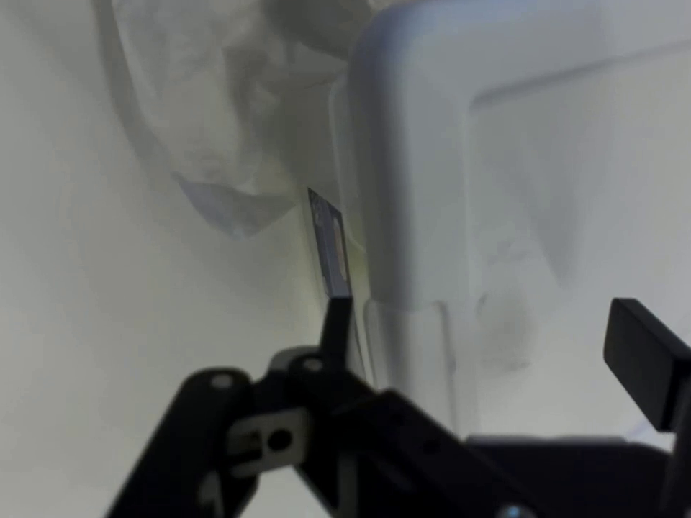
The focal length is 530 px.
Input: If I'm looking through this camera, how far away is the container wall at <416, 211>?
Output: 0.133 m
Input: If I'm looking through this camera, how far away is the point at <260, 192>?
Output: 0.234 m
Input: If I'm looking through this camera, how far away is the crumpled plastic bag at <211, 107>?
Output: 0.215 m
Input: If I'm looking through this camera, how far away is the point at <420, 375>?
Output: 0.152 m
Input: If I'm looking through this camera, how far away is the lid at <600, 180>?
Output: 0.185 m
Input: If I'm looking through this camera, how far away is the point at <36, 401>?
Output: 0.216 m
Input: Work out which of the point at <57, 263> and the point at <197, 434> is closer to the camera.
Output: the point at <197, 434>
